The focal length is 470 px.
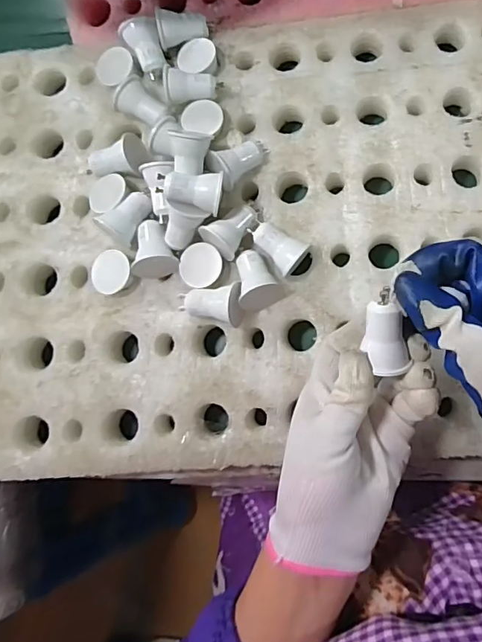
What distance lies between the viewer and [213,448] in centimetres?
37.9

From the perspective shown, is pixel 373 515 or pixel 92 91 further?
pixel 92 91

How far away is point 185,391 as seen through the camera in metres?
0.39

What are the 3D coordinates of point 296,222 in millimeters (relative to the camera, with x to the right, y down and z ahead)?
(48, -81, 370)

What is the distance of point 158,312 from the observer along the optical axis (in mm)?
398

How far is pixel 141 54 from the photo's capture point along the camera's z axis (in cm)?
39.6

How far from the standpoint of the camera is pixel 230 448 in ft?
1.23

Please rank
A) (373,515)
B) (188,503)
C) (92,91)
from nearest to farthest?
1. (373,515)
2. (92,91)
3. (188,503)

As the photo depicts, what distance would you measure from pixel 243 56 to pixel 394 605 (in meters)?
0.43

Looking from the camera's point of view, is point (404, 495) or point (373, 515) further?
point (404, 495)

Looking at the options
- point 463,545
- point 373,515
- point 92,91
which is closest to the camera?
point 373,515

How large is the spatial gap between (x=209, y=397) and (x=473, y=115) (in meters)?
0.31

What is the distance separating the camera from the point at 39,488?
28.96 inches

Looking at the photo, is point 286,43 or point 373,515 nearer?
point 373,515

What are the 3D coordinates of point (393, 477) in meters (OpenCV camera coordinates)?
(0.096, 0.093, 0.288)

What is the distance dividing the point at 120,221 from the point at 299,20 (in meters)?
0.23

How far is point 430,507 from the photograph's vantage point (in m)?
0.37

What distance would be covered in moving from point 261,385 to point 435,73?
291 mm

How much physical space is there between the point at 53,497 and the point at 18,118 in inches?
20.86

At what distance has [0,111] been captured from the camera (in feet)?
1.44

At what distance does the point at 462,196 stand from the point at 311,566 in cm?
27.2

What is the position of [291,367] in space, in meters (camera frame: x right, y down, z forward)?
(0.043, 0.033, 0.367)

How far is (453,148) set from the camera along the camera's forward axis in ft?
1.11
